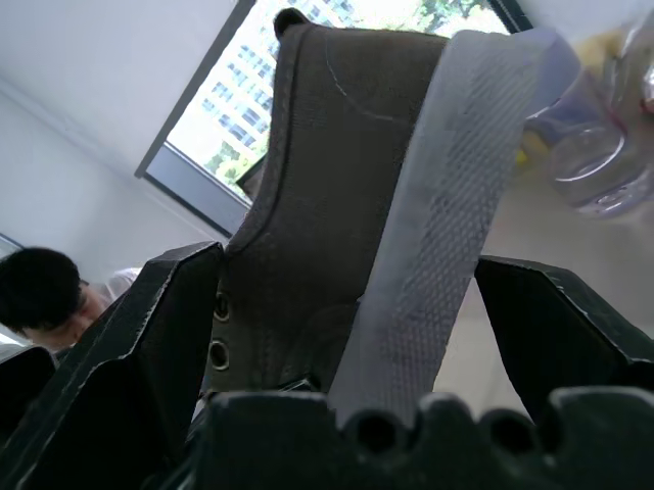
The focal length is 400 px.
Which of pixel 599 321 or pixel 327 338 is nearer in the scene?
pixel 599 321

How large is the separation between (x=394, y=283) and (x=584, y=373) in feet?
0.12

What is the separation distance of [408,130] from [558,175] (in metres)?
0.27

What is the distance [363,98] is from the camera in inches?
3.71

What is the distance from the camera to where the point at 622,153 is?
0.961 feet

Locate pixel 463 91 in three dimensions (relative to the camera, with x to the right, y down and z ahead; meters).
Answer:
(0.030, -0.033, 0.087)

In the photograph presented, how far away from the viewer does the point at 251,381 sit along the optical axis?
0.350 ft

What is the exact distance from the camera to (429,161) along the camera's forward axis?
0.09 m

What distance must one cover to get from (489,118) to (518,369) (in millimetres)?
53

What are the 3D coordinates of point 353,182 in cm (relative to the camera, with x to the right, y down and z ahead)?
(0.7, -1.4, 9.5)

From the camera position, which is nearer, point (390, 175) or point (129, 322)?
point (129, 322)

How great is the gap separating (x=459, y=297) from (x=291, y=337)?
38 millimetres

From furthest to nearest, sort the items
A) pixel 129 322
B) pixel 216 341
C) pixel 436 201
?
pixel 216 341
pixel 436 201
pixel 129 322

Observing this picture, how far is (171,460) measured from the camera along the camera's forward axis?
0.211 feet

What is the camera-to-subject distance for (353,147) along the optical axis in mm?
94

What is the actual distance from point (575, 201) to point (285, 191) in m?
0.31

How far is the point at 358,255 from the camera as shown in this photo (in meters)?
0.09

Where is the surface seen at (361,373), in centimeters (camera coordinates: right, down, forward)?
(0.8, 2.9, 8.8)

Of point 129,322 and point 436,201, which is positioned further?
point 436,201

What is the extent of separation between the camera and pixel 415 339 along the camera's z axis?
3.29 inches

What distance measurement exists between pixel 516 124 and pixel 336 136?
39mm

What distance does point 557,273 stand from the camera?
0.08 m

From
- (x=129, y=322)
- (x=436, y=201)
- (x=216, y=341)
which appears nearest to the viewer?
(x=129, y=322)
